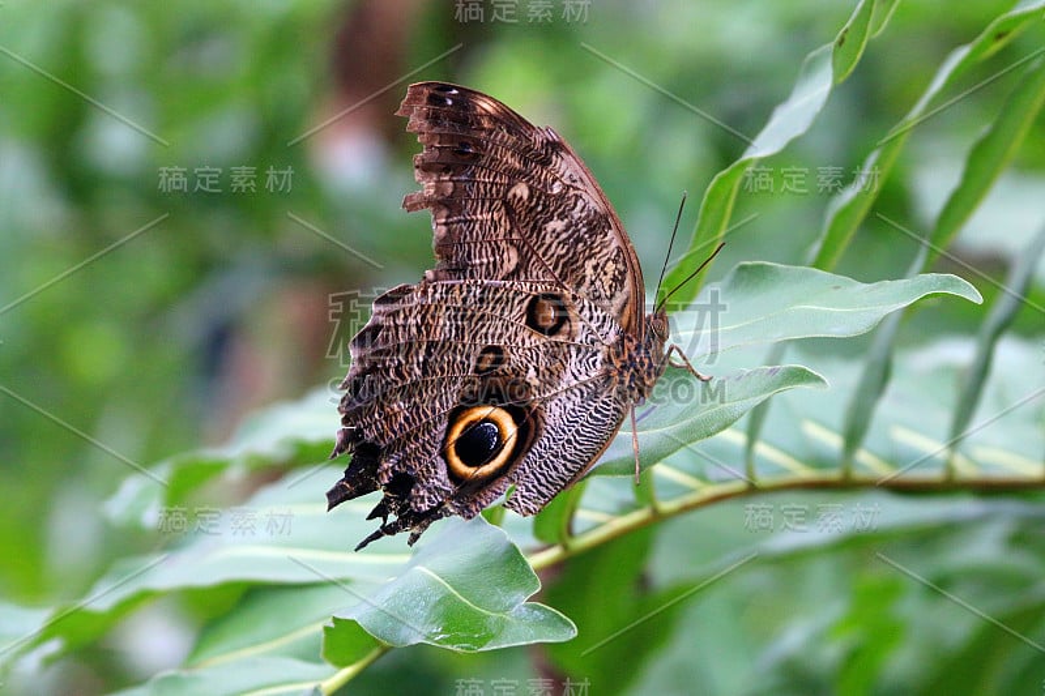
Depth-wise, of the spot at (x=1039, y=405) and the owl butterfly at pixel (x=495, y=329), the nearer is the owl butterfly at pixel (x=495, y=329).
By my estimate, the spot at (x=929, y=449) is thirteen inches from the camera.
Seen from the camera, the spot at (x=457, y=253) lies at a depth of twelve inches.
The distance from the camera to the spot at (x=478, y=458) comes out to eleven inches.
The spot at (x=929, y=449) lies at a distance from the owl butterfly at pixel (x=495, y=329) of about four inches.
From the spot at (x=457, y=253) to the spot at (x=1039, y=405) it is six inches.
